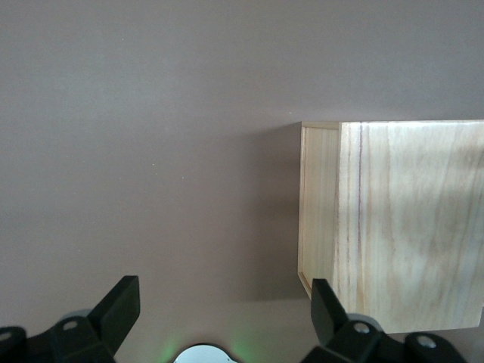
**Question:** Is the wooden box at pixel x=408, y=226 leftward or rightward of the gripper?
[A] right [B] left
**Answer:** A

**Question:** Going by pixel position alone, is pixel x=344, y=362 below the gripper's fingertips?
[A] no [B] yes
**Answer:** B

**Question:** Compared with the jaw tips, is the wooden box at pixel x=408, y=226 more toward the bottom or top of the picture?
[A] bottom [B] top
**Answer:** B

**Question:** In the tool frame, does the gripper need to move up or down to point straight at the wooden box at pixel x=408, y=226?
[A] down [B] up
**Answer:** A

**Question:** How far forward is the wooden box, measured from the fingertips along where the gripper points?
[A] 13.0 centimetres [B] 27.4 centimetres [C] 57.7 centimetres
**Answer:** B

